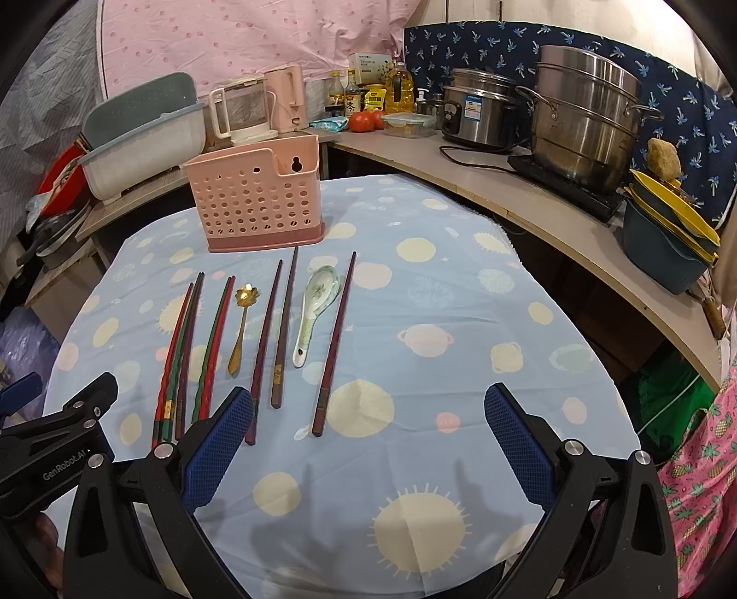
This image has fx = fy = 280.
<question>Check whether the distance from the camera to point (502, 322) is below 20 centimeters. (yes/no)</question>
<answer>no</answer>
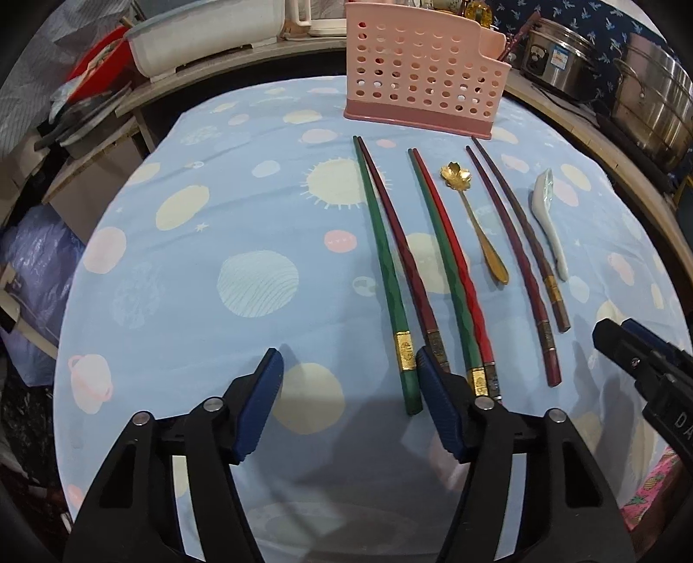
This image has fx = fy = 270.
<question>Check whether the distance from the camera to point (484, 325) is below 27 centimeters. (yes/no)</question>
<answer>yes</answer>
